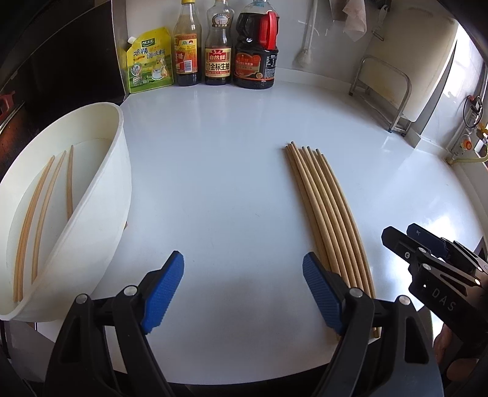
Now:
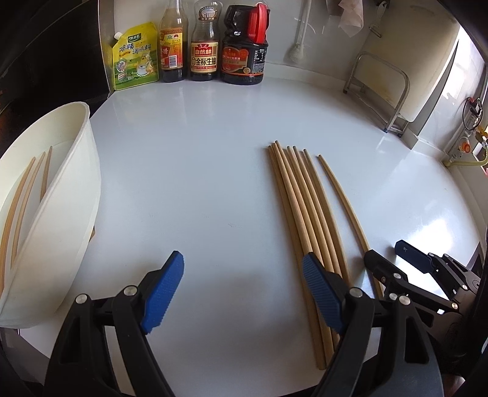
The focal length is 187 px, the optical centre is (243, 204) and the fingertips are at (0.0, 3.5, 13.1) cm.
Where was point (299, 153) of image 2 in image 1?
[313, 153]
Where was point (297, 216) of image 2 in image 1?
[316, 211]
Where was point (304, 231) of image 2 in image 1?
[323, 225]
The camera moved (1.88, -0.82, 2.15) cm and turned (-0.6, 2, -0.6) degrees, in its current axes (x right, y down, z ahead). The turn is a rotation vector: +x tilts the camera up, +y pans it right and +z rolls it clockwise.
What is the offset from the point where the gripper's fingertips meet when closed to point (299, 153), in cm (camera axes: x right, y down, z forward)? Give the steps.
Match in image 1: (313, 153)
Lens distortion: small
With the camera's turn undone = (313, 153) rotated by (0.6, -2, 0.6) degrees = (306, 152)
Disparity in x = 306 - 299 = 7 px, too small to triangulate
Estimated depth ≈ 22.7 cm
Right of the camera ≈ 7.2 cm
Down from the camera ≈ -6.6 cm
From the fingertips = (right, down, depth) - fingertips = (7.2, -6.6, 22.7) - (0.0, 3.5, 13.1) = (7.2, -10.1, 9.6) cm
Would closing now pinch that exact spot? no
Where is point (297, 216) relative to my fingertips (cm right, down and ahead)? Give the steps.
Match in image 1: (316, 211)
Lens distortion: too large to triangulate
Estimated depth ≈ 16.2 cm
Right of the camera = (x - centre x) × depth / focal length = (297 - 243) × 16.2 / 187 = 4.7 cm
Down from the camera = (y - centre y) × depth / focal length = (216 - 204) × 16.2 / 187 = 1.0 cm
From the fingertips = (right, down, depth) - fingertips = (4.7, 1.0, 16.2) - (0.0, 3.5, 13.1) = (4.7, -2.5, 3.1) cm
Would closing now pinch that exact spot? no
